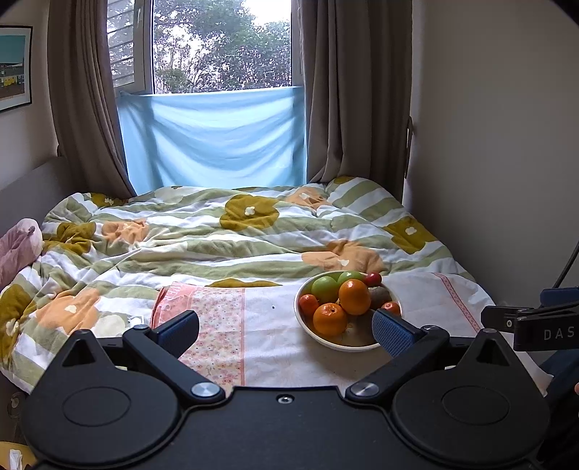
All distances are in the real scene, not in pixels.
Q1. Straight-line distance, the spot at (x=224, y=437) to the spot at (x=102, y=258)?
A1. 115.8cm

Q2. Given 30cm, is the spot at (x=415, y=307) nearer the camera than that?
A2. nope

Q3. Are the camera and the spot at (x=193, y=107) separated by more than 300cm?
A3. nope

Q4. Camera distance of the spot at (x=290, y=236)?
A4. 102.3cm

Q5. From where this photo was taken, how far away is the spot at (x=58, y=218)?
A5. 97.7cm

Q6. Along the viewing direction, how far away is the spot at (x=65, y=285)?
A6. 74.5cm

